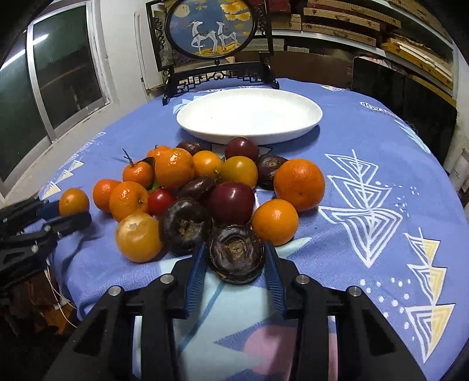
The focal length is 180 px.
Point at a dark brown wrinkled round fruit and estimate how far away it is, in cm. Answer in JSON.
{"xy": [235, 258], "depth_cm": 11.0}
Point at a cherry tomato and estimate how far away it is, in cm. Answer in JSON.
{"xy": [160, 199], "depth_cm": 15.4}
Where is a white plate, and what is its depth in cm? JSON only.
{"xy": [263, 115], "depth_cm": 31.7}
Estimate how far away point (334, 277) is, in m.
0.110
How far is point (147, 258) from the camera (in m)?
0.123
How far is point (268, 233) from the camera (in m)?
0.122
